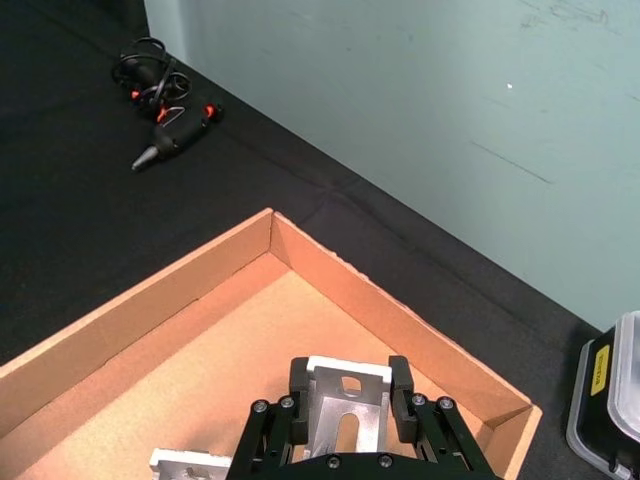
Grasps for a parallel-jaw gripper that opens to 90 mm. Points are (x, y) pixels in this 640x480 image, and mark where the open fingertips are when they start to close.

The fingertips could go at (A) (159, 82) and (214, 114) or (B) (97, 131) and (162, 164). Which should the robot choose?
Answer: A

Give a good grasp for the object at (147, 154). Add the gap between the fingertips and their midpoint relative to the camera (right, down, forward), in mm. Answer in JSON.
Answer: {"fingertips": [[146, 121], [193, 82]], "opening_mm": 87, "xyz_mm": [-140, -133, 372]}

